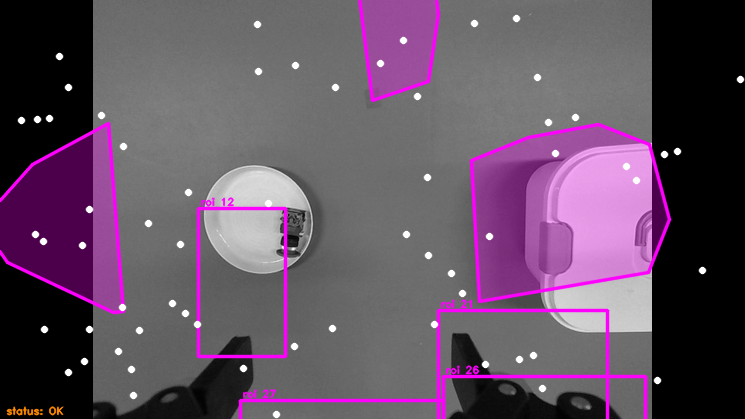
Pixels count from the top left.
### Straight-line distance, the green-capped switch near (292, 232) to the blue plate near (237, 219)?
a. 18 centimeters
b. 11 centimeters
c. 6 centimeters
b. 11 centimeters

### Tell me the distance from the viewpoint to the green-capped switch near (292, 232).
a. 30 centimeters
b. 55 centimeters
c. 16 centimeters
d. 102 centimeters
b. 55 centimeters

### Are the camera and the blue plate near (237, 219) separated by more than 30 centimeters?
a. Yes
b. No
a. Yes

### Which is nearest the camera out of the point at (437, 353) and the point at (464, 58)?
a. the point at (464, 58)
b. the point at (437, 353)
a. the point at (464, 58)

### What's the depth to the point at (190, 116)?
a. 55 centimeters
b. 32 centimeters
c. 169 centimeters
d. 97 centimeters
a. 55 centimeters

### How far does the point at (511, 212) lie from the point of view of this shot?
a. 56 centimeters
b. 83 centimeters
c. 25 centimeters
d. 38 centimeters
a. 56 centimeters

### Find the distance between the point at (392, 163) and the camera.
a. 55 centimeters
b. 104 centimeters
a. 55 centimeters

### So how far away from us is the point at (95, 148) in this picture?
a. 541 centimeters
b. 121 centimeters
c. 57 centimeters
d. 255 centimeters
c. 57 centimeters

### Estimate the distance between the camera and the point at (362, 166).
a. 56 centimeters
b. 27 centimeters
a. 56 centimeters

